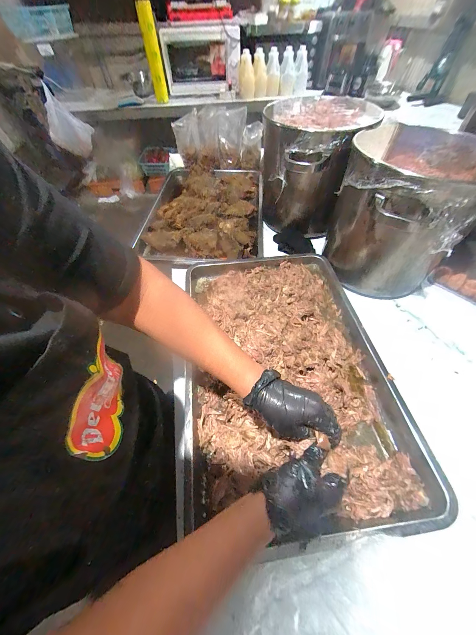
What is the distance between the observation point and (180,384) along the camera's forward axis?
0.480 m

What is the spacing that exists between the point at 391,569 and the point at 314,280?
561 mm

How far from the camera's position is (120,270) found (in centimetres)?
26.3

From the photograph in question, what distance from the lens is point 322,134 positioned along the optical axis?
1.705ft

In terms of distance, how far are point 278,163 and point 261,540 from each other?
741 mm

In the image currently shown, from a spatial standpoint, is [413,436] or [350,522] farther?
[413,436]

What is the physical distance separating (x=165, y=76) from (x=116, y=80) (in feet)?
1.906

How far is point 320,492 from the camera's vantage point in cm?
26.1

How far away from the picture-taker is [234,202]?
868mm

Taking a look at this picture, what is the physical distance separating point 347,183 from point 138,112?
2.276 metres

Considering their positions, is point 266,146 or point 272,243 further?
point 272,243

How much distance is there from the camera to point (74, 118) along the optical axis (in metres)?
1.898

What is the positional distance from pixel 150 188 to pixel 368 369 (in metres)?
2.538

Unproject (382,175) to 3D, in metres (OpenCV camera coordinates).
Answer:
(0.263, -0.259, 0.420)

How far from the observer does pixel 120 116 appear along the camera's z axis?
201.5 cm

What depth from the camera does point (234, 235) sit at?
2.274ft

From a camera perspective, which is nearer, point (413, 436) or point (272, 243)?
point (413, 436)

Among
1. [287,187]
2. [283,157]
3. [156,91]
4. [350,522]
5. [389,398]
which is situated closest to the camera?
[350,522]

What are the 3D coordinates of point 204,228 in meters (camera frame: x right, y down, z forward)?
(-0.106, -0.287, 0.740)

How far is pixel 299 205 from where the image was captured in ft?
2.221

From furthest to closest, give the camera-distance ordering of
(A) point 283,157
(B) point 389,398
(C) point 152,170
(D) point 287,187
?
(C) point 152,170 → (D) point 287,187 → (A) point 283,157 → (B) point 389,398

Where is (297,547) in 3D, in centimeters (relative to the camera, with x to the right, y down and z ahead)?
(8.0, 30.5, 30.7)

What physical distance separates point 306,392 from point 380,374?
0.805 feet
